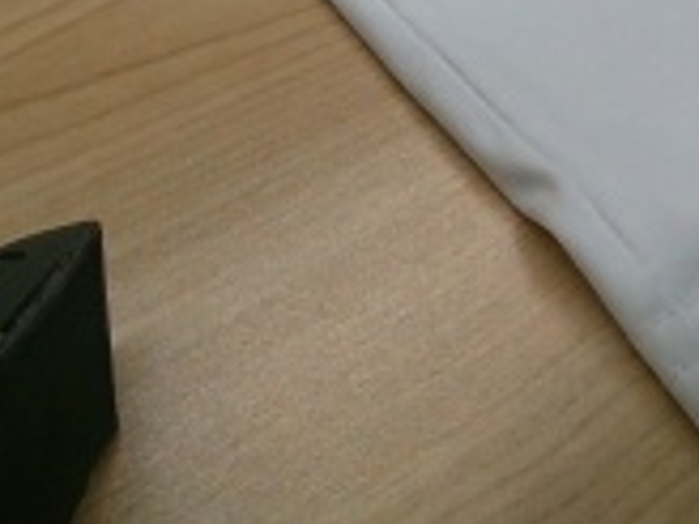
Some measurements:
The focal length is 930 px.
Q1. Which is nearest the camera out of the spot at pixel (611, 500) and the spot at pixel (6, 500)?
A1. The spot at pixel (6, 500) is closer.

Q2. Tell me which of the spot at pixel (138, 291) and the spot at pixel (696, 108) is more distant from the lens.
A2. The spot at pixel (696, 108).

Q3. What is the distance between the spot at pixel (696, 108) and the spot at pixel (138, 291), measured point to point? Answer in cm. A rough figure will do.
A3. Estimated: 8 cm.

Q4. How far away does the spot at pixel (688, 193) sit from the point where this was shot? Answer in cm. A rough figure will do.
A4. I'd say 13 cm.

